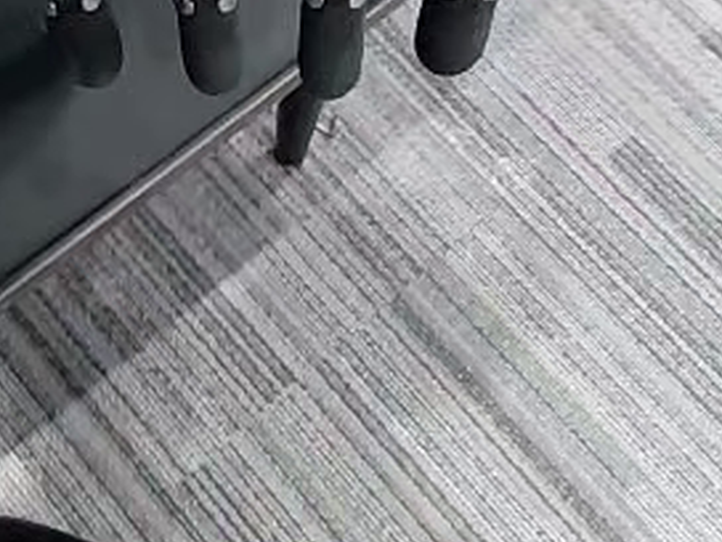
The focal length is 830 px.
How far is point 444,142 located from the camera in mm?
639

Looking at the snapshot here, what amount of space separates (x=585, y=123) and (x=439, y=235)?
0.15m

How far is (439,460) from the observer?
570 millimetres

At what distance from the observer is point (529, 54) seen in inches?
26.40

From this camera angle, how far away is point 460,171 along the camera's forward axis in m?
0.63

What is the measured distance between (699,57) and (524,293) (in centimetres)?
24.4

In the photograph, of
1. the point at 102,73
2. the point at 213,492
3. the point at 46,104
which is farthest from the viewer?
the point at 213,492

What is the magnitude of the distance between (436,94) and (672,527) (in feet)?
1.13

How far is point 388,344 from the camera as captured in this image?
58.7 centimetres

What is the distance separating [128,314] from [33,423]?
96 mm

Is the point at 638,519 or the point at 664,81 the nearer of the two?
the point at 638,519

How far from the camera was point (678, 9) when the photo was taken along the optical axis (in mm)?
698

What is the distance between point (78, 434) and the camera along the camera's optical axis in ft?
1.76

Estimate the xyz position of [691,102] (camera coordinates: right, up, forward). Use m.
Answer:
(0.248, 0.128, 0.676)

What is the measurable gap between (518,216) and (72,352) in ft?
1.09

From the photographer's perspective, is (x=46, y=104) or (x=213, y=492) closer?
(x=46, y=104)

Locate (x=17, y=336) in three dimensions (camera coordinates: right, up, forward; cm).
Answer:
(-23.5, -4.4, 54.9)

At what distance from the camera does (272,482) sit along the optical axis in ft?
1.79

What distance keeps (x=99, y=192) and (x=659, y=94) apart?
47.5 cm

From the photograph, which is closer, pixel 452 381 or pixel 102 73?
pixel 102 73

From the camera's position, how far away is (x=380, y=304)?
0.59m

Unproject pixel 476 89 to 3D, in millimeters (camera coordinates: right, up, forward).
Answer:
(86, 139, 656)

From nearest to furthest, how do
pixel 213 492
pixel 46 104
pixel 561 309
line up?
pixel 46 104, pixel 213 492, pixel 561 309
